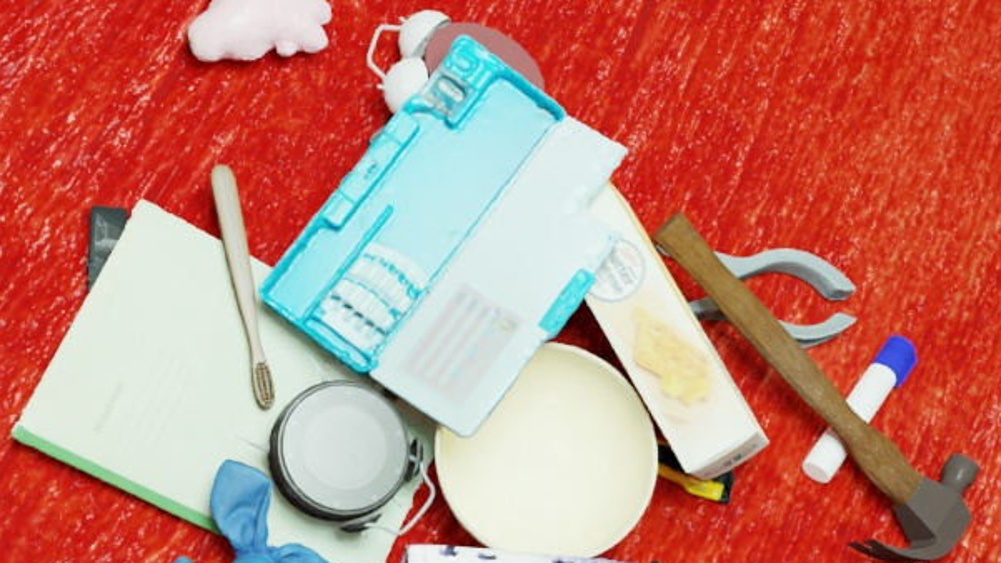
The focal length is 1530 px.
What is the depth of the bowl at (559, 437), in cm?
103.8
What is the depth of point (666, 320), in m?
1.032
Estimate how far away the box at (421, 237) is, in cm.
101.6
